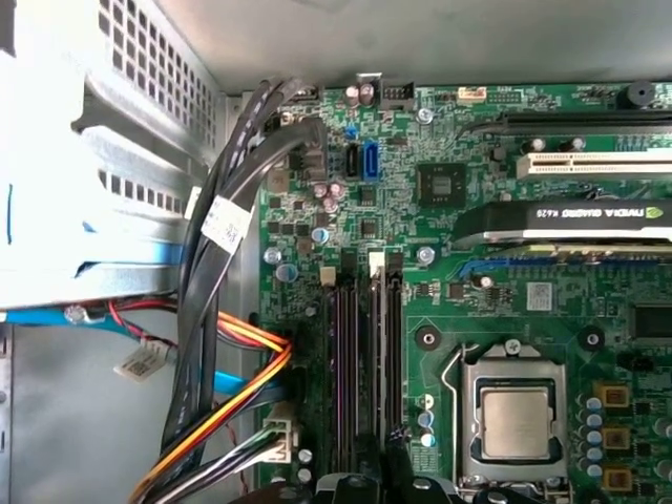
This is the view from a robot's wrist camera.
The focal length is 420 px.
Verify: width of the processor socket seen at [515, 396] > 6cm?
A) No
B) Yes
A)
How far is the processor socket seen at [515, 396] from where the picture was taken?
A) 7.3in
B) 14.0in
A)
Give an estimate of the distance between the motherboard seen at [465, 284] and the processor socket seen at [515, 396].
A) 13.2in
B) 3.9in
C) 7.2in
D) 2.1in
D)
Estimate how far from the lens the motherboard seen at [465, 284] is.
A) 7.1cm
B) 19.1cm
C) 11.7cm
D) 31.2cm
B)
